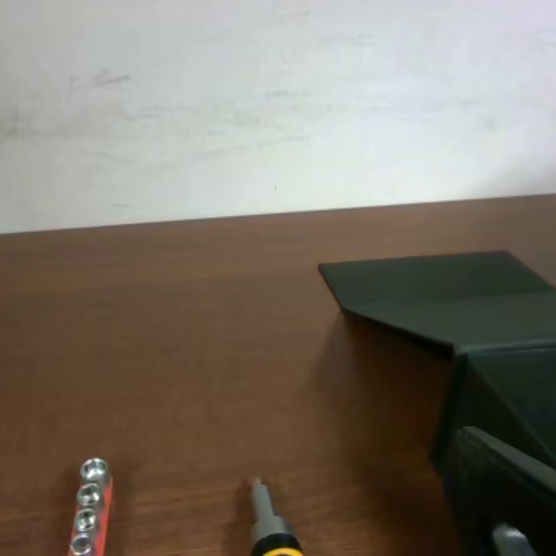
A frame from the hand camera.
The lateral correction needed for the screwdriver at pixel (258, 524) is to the right.
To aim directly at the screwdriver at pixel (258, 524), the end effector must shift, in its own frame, down.
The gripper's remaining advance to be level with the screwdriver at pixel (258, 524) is 3.9 in.
